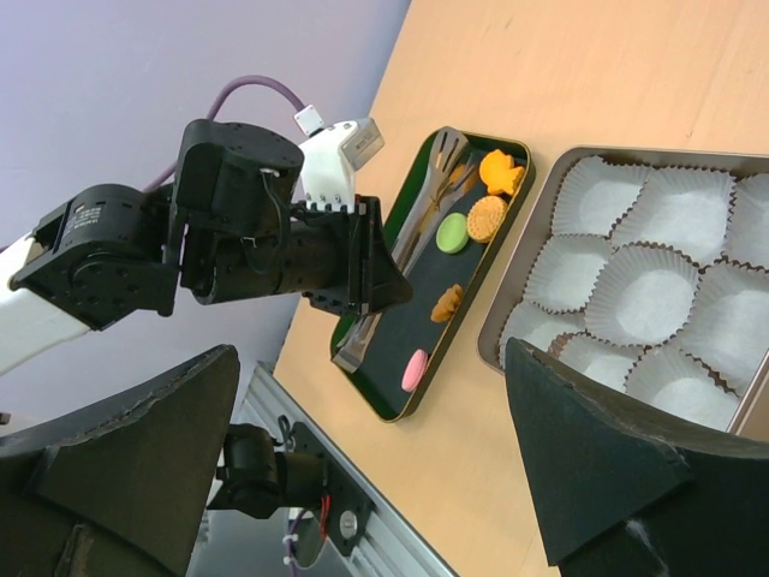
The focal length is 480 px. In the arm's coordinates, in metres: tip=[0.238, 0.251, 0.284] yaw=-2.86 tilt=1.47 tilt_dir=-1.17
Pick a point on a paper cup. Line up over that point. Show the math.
Paper cup: pixel (639, 305)
Where the gripper would land: (699, 457)
Error right in the picture ≈ 0.000 m
Error up in the picture ≈ 0.101 m
Picture right, in the arm's axes = (cos(yaw), sin(yaw)) = (cos(-2.86), sin(-2.86)) = (-0.961, -0.278)
Picture up, in the arm's axes = (-sin(yaw), cos(yaw)) = (0.278, -0.961)
Move = error right × picture right + error up × picture up = 0.000 × (-0.961, -0.278) + 0.101 × (0.278, -0.961) = (0.028, -0.097) m
New position = tip + move = (0.238, 0.251) + (0.028, -0.097) = (0.266, 0.154) m
Distance to move = √(0.028² + (-0.097)²) = 0.101 m
Lined up already (within 0.02 m)? 0.101 ≥ 0.02, so no
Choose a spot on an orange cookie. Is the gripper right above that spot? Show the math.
Orange cookie: pixel (487, 213)
Where the gripper would land: (699, 457)
Error right in the picture ≈ -0.108 m
Error up in the picture ≈ 0.249 m
Picture right, in the arm's axes = (cos(yaw), sin(yaw)) = (cos(-2.86), sin(-2.86)) = (-0.961, -0.278)
Picture up, in the arm's axes = (-sin(yaw), cos(yaw)) = (0.278, -0.961)
Move = error right × picture right + error up × picture up = -0.108 × (-0.961, -0.278) + 0.249 × (0.278, -0.961) = (0.173, -0.209) m
New position = tip + move = (0.238, 0.251) + (0.173, -0.209) = (0.411, 0.042) m
Distance to move = √(0.173² + (-0.209)²) = 0.271 m
Lined up (within 0.02 m)? 0.271 ≥ 0.02, so no
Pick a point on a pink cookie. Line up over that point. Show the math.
Pink cookie: pixel (417, 366)
Where the gripper would land: (699, 457)
Error right in the picture ≈ -0.217 m
Error up in the picture ≈ 0.122 m
Picture right, in the arm's axes = (cos(yaw), sin(yaw)) = (cos(-2.86), sin(-2.86)) = (-0.961, -0.278)
Picture up, in the arm's axes = (-sin(yaw), cos(yaw)) = (0.278, -0.961)
Move = error right × picture right + error up × picture up = -0.217 × (-0.961, -0.278) + 0.122 × (0.278, -0.961) = (0.242, -0.057) m
New position = tip + move = (0.238, 0.251) + (0.242, -0.057) = (0.480, 0.194) m
Distance to move = √(0.242² + (-0.057)²) = 0.249 m
Lined up already (within 0.02 m)? 0.249 ≥ 0.02, so no
